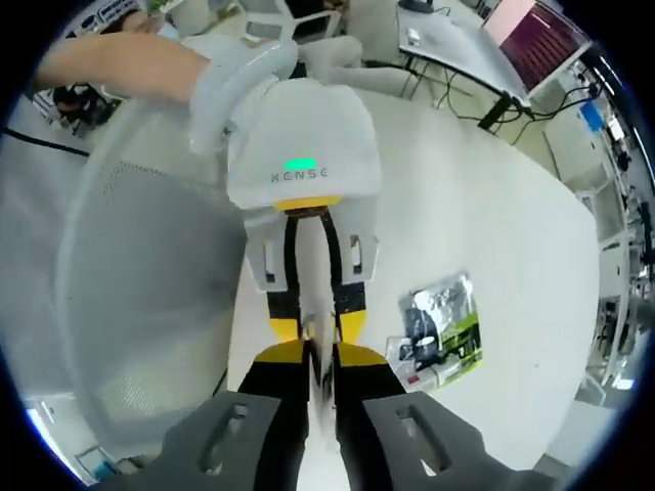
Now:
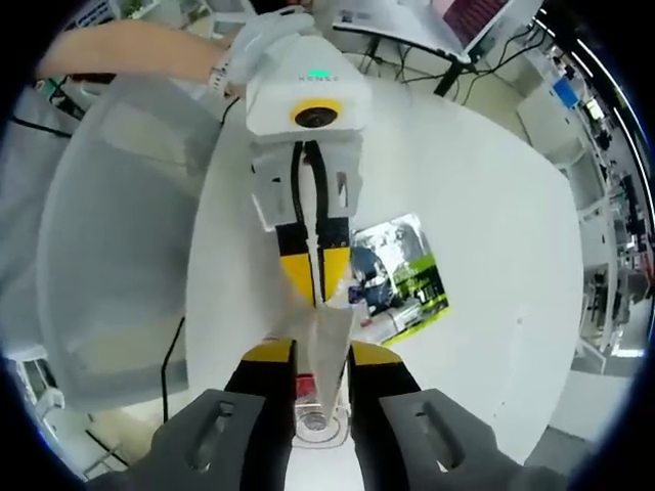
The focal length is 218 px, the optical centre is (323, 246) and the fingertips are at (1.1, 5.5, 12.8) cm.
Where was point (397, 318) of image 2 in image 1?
[440, 374]
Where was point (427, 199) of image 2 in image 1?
[479, 252]
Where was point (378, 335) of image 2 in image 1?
[422, 388]
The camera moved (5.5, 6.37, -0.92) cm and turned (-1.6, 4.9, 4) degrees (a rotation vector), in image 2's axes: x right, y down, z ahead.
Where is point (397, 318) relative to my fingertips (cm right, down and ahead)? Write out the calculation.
Match in image 1: (440, 374)
Lens distortion: too large to triangulate
Depth by eye ≈ 24.0 cm
Right of the camera ≈ 8.8 cm
Down from the camera ≈ 8.6 cm
From the fingertips = (right, down, depth) - fingertips = (8.8, 8.6, 24.0) - (1.1, 5.5, 12.8) = (7.7, 3.1, 11.2) cm
Between the fingers? no
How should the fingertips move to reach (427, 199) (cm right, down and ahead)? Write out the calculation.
Match in image 1: (479, 252)
Lens distortion: too large to triangulate
Depth by eye ≈ 30.1 cm
Right of the camera ≈ 15.8 cm
Down from the camera ≈ -7.2 cm
From the fingertips = (right, down, depth) - fingertips = (15.8, -7.2, 30.1) - (1.1, 5.5, 12.8) = (14.7, -12.7, 17.3) cm
Between the fingers? no
